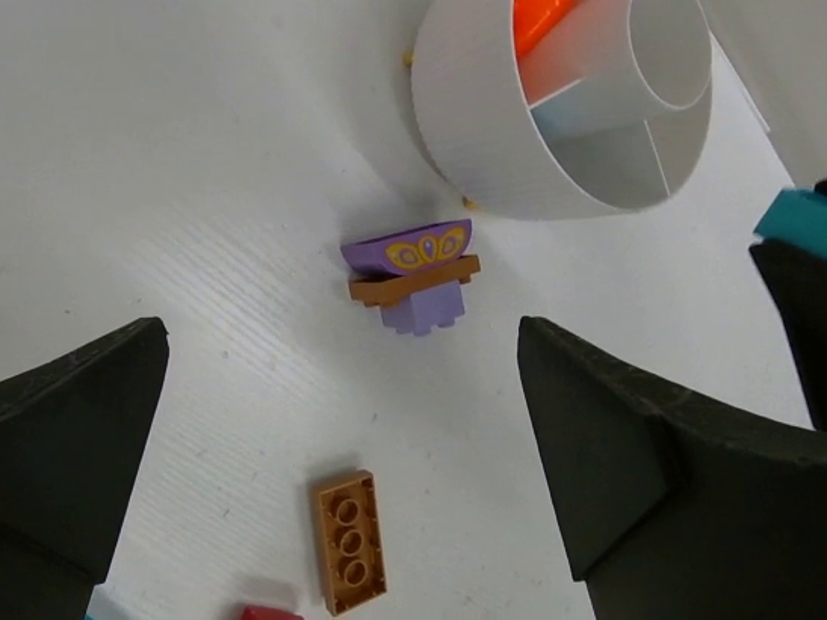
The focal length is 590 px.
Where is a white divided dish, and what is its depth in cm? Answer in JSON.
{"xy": [590, 127], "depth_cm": 29.4}
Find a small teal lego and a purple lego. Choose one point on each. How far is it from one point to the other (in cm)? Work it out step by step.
Small teal lego: at (802, 218), depth: about 20.6 cm
Purple lego: at (436, 306), depth: about 30.0 cm
Offset across the image: about 12.3 cm
Depth offset = 30.0 - 20.6 = 9.4 cm
Distance = sqrt(offset across the image^2 + depth offset^2) = sqrt(12.3^2 + 9.4^2) = 15.5 cm
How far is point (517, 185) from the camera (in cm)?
28.5
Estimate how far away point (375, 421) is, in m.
0.318
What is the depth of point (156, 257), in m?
0.262
